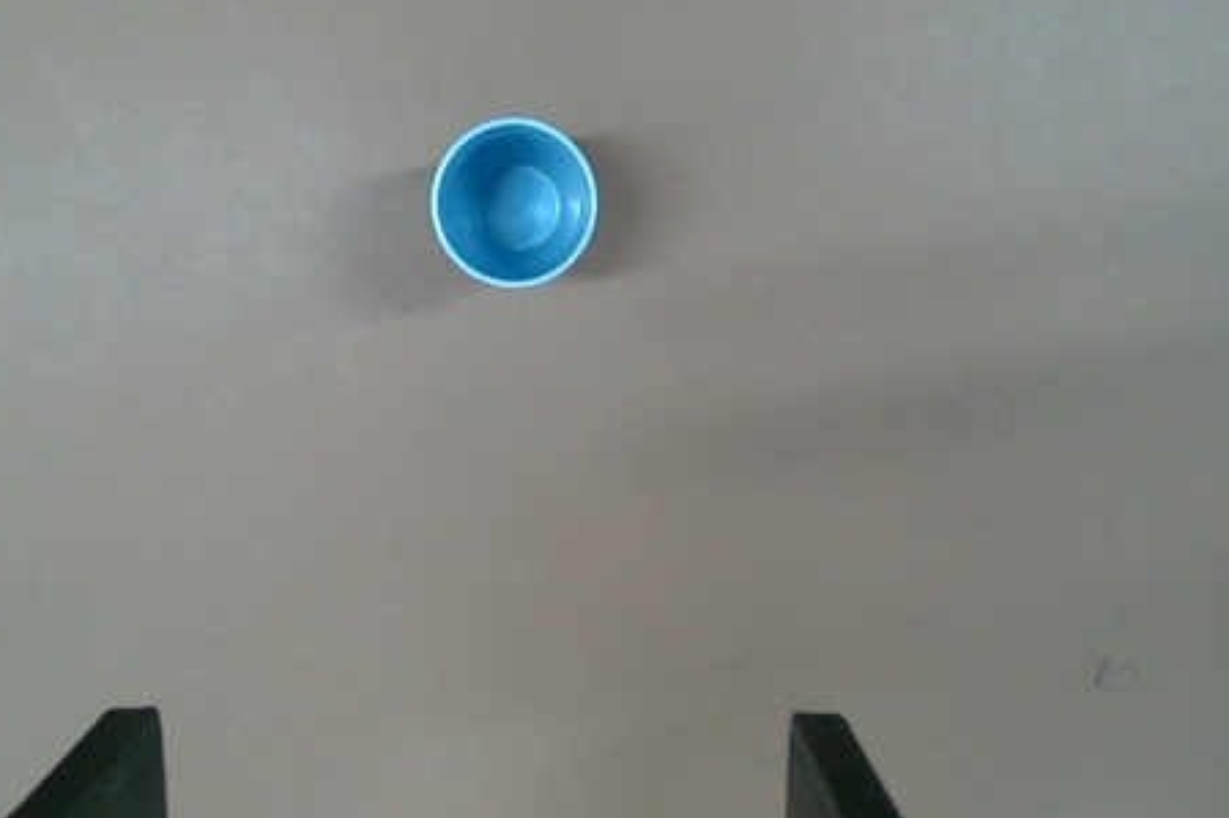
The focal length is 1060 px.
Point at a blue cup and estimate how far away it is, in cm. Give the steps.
Position in the image: (513, 192)
Edge pixels: (433, 202), (598, 202)
Size in pixels = 598 - 433 = 165 px
Real size: about 8.1 cm
Distance from the camera = focal length * real size / size in pixels = 1060 * 8.1 / 165 = 52.0 cm
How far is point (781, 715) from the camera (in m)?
0.635
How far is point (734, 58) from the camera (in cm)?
58.4
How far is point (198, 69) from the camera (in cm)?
58.1
